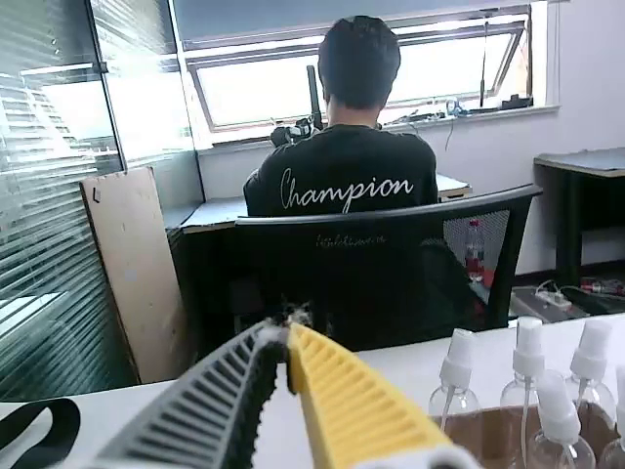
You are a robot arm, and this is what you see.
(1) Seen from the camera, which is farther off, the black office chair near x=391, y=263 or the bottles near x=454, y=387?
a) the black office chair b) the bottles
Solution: a
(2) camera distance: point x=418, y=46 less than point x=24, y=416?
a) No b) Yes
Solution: a
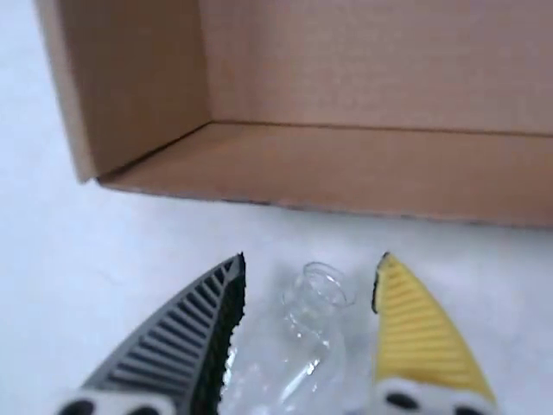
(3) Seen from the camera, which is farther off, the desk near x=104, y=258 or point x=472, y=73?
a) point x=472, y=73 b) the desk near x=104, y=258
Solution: b
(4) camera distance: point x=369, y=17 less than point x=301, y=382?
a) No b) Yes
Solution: b
